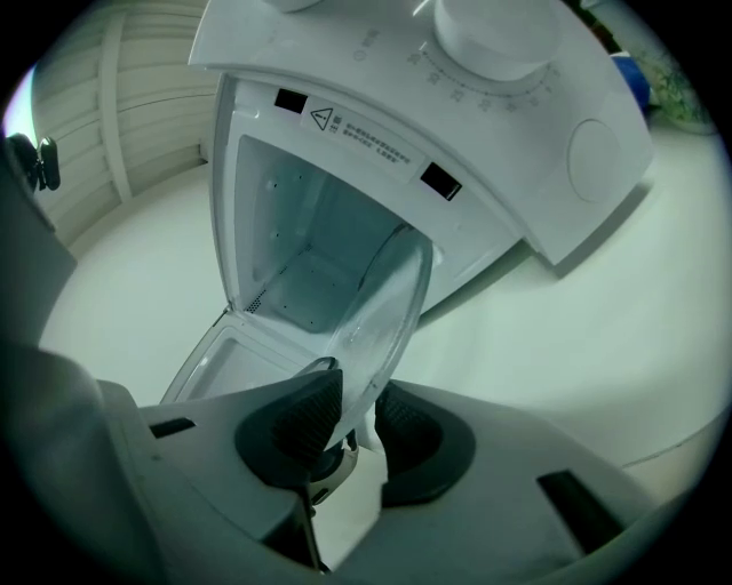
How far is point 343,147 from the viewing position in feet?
0.28

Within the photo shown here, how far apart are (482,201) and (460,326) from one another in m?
0.10

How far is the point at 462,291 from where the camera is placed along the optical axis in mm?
152

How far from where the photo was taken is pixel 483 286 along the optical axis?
0.428ft

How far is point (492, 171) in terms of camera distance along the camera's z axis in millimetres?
61

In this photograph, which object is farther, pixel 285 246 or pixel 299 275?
pixel 299 275

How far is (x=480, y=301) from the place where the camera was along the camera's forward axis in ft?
0.41

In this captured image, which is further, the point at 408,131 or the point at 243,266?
the point at 243,266

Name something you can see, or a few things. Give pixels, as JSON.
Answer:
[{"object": "plate", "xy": [383, 310]}]

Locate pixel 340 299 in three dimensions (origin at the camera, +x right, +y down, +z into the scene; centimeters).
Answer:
(-5.9, 2.5, 42.3)

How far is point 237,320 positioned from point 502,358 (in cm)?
36.4

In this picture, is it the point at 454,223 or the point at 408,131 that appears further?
the point at 454,223

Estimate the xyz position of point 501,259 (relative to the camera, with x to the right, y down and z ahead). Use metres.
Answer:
(0.114, -0.025, 0.121)

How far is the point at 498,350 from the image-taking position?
90 mm

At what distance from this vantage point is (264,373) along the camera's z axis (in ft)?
0.85

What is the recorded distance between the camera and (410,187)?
0.09m

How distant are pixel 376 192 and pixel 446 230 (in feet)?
0.16

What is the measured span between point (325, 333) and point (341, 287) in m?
0.15
